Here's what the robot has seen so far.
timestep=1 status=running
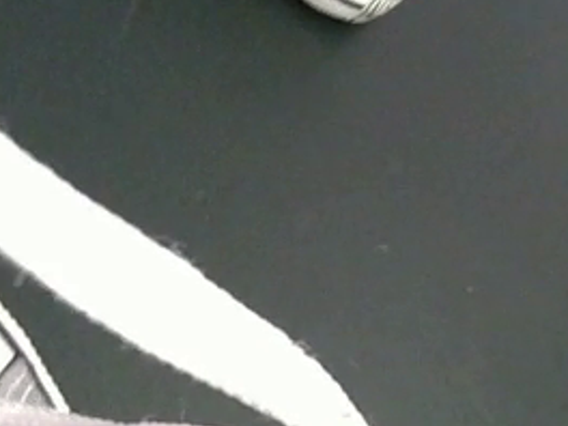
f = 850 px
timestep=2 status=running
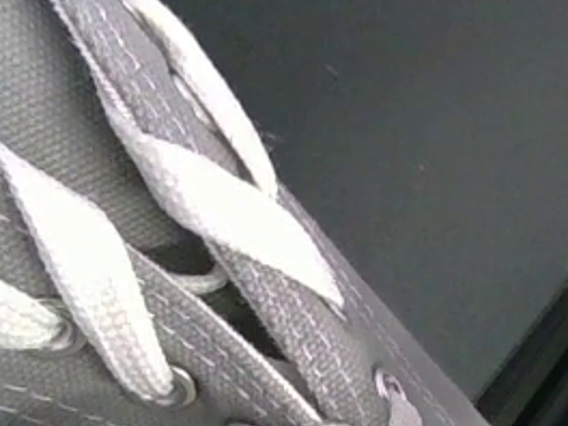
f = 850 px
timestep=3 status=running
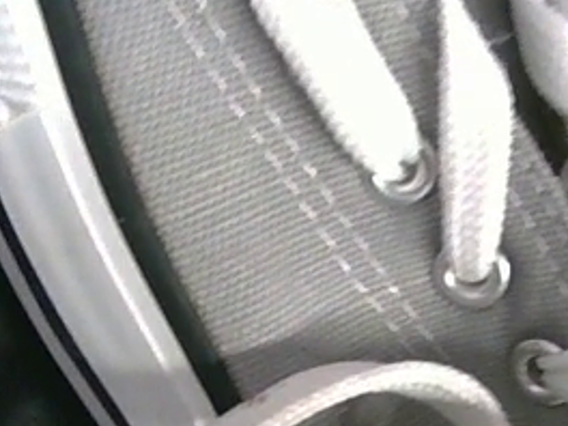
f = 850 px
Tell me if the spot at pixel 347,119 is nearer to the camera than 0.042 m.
No.
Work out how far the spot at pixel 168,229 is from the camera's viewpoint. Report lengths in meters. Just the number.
0.097
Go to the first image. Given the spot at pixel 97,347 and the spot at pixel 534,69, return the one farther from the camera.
spot at pixel 534,69
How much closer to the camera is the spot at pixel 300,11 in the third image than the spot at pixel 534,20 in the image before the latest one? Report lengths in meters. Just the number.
0.211
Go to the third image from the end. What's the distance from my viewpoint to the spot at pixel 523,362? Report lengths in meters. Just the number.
0.303
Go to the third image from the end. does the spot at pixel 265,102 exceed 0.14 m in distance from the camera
Yes.
